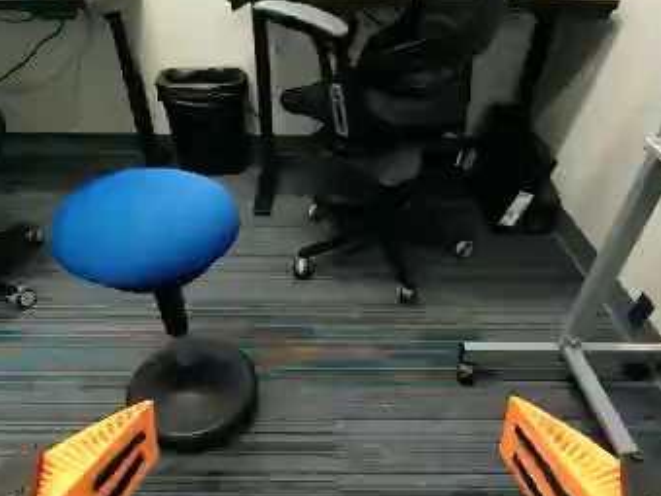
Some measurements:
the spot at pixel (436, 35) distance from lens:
46 in
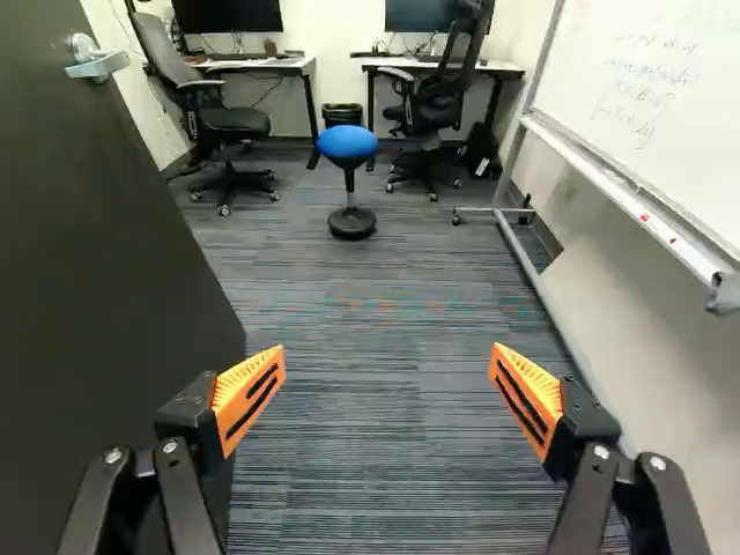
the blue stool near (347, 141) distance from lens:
55 in
